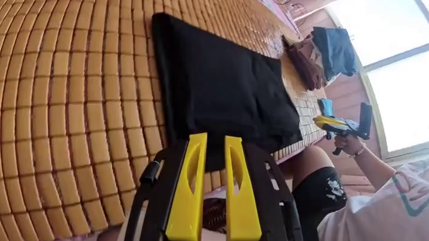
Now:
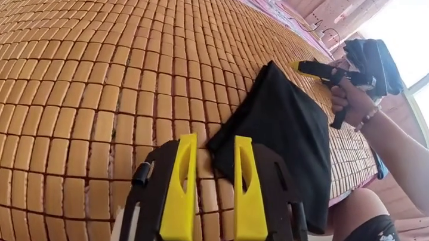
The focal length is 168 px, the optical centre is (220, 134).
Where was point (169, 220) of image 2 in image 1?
moved
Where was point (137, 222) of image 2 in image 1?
on the gripper
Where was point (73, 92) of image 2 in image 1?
[128, 88]
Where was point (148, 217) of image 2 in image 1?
on the gripper
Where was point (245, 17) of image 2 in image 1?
out of view
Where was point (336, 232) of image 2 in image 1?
[295, 178]
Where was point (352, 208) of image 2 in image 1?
[306, 160]
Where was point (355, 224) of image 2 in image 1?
[309, 172]
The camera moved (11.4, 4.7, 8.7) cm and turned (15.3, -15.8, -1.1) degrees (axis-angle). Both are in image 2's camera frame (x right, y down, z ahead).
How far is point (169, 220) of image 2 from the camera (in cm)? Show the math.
In image 1: it moved, so can't triangulate
Estimated depth ≈ 6.5 cm
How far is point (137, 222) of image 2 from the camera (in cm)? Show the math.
In image 1: it moves with the camera, so can't triangulate
Estimated depth ≈ 6.2 cm
